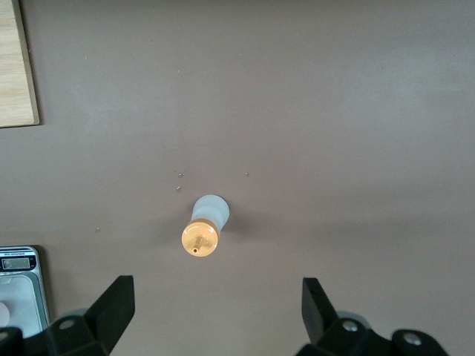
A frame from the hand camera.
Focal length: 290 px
[INFO] the sauce bottle at x=202, y=227 ahead of fingertips along the approach axis: 24.5 centimeters.
[INFO] gripper lateral delta to the sauce bottle at x=202, y=227: Left by 3.9 centimeters.
